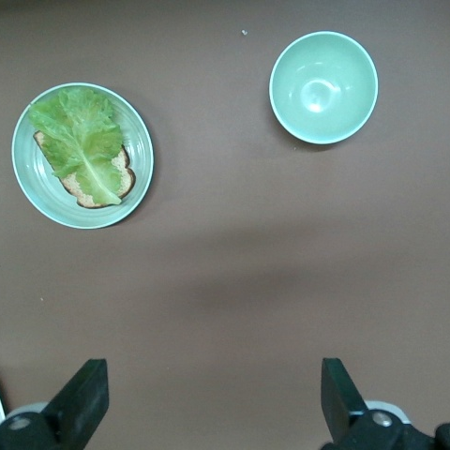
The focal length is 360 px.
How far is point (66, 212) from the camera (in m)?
0.523
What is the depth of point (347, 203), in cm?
52.1
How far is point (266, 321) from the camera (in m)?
0.552
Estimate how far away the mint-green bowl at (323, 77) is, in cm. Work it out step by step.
True size: about 13.7 cm
Edge pixels: (323, 31), (323, 143)
Size in pixels = 143 - 31 = 112 px
Depth = focal length * true size / size in pixels = 360 * 13.7 / 112 = 44.0 cm
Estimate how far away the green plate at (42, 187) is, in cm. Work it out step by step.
True size: about 19.8 cm
Edge pixels: (12, 155), (153, 155)
Size in pixels = 153 - 12 = 141 px
Depth = focal length * true size / size in pixels = 360 * 19.8 / 141 = 50.6 cm
